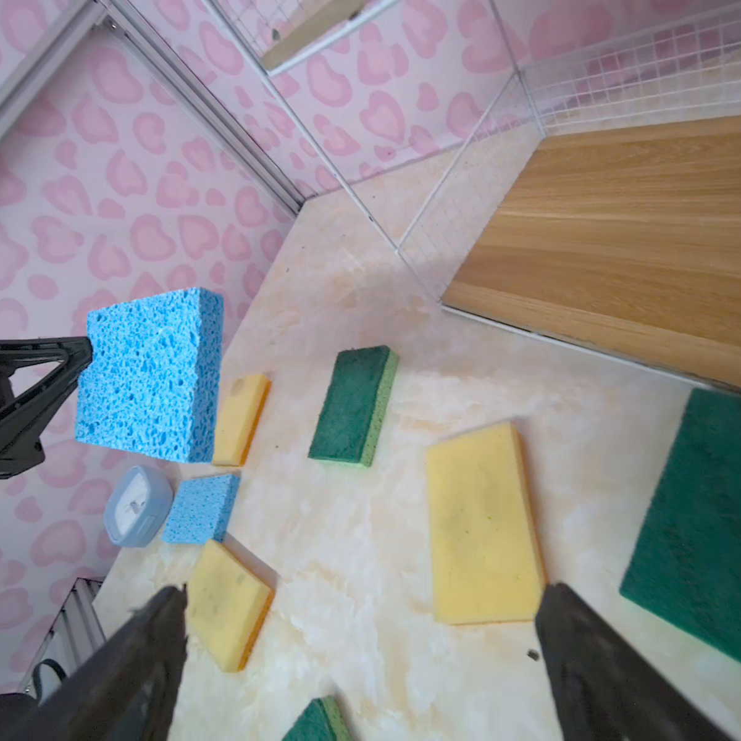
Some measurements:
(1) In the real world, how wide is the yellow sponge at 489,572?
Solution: I'd say 6.9 centimeters.
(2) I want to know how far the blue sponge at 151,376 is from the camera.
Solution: Around 21.4 centimeters.
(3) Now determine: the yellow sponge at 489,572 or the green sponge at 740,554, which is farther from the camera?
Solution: I'd go with the yellow sponge.
